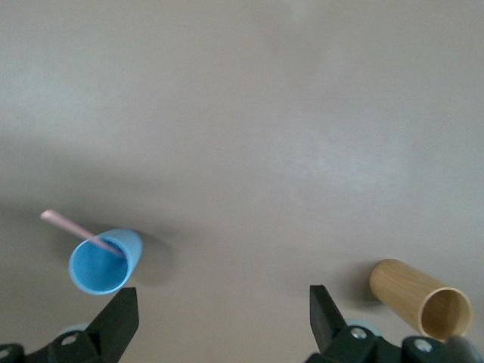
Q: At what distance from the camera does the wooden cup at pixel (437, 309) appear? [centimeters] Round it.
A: 45cm.
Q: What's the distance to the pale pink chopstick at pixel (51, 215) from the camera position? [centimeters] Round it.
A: 34cm.
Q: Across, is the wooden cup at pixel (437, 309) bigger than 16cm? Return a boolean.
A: False
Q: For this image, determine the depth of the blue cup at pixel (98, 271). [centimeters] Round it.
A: 42cm.
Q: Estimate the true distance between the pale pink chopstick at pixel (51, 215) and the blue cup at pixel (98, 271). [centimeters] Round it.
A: 13cm.
